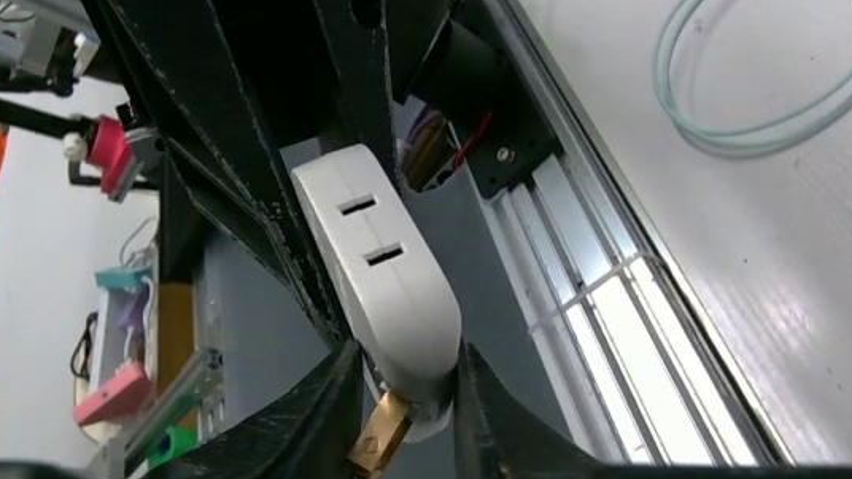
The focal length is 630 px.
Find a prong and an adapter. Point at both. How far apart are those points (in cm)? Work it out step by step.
Prong: at (382, 438), depth ≈ 12.4 cm
Adapter: at (382, 287), depth ≈ 11.5 cm
Difference in the image plane ≈ 3.0 cm
Depth difference = 12.4 − 11.5 = 0.9 cm
Total distance = √(difference in the image plane² + depth difference²) = √(3.0² + 0.9²) = 3.1 cm
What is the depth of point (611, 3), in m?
0.430
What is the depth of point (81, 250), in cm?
176.7
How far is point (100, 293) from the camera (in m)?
1.340
